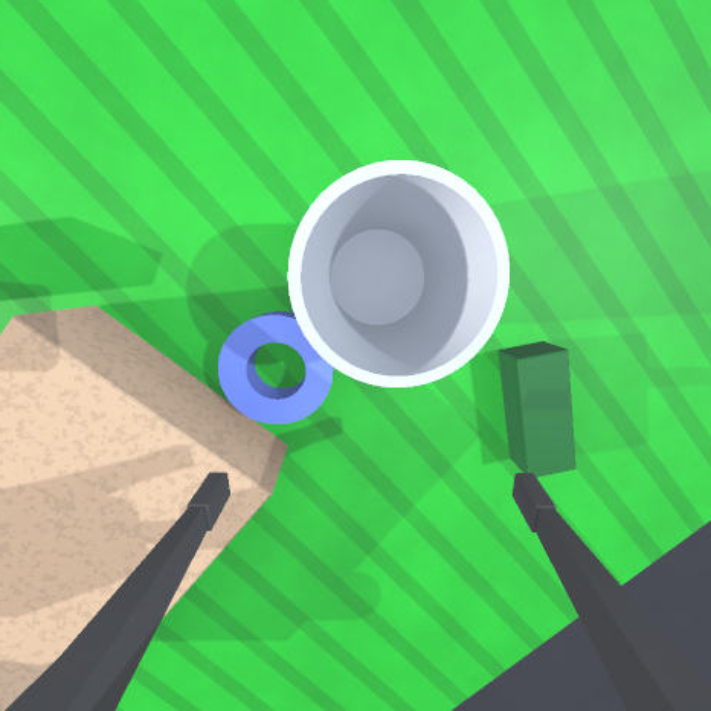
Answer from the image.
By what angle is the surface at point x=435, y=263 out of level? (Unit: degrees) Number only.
85
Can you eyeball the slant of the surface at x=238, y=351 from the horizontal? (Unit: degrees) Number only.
0
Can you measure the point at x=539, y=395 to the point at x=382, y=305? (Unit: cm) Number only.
10.1
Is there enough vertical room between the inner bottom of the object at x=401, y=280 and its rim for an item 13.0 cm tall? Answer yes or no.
no
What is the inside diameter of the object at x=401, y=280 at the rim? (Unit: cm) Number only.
6.7
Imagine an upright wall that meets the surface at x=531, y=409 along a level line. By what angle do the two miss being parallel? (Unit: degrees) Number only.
88
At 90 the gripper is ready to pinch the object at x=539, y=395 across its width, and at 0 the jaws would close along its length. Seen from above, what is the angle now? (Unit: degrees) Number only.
80
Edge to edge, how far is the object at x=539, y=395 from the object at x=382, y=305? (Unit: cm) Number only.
5.3
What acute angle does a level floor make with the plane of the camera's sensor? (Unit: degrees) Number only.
13
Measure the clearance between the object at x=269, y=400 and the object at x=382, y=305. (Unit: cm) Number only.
1.2
